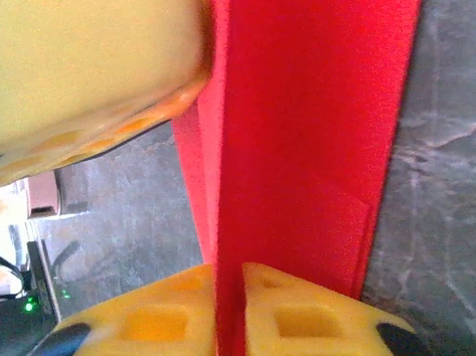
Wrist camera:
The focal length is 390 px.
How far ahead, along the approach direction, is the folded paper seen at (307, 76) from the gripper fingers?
approximately 0.012 m

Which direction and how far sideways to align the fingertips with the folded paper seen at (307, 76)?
0.016 m right

